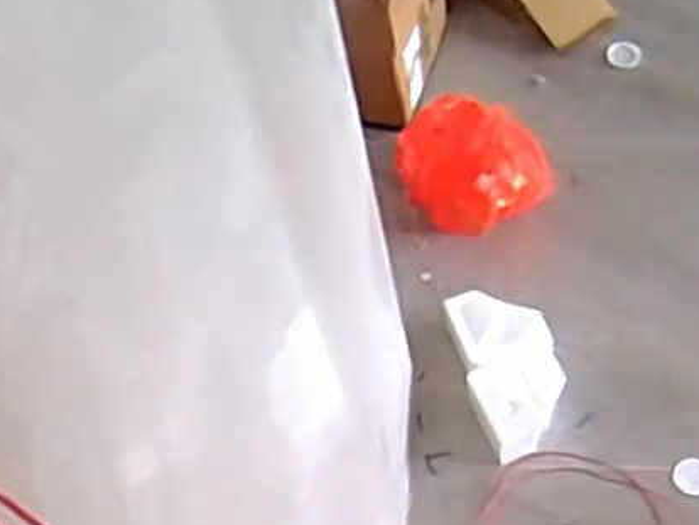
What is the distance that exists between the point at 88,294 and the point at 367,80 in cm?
151.4

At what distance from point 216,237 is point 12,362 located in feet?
0.917

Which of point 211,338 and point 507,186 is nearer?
point 211,338

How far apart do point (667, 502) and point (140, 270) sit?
121.5 cm

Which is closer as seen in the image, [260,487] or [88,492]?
[88,492]

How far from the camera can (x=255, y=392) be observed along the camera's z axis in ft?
2.685

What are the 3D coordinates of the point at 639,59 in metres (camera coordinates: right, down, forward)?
(0.600, -0.421, 2.084)

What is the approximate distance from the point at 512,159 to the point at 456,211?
14.5cm

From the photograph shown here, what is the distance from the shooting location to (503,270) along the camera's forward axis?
182.5cm

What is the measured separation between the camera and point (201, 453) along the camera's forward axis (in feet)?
2.278

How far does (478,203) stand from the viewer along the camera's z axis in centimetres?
191.7

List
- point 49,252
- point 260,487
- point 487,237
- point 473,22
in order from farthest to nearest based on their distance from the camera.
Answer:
point 473,22 > point 487,237 > point 260,487 > point 49,252

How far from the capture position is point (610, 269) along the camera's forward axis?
6.066 ft

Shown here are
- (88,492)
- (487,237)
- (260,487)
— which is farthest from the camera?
(487,237)

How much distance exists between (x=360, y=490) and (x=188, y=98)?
0.733 metres

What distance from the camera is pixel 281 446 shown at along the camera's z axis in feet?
2.877

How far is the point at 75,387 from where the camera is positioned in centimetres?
50.9

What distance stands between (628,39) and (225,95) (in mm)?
1583

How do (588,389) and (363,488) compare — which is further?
(588,389)

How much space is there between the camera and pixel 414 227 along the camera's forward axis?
1941 mm

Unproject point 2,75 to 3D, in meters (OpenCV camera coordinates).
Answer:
(-0.146, -0.078, 0.473)

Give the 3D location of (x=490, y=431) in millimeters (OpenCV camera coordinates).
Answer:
(233, 279, 1648)

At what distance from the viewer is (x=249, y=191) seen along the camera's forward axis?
2.534 ft
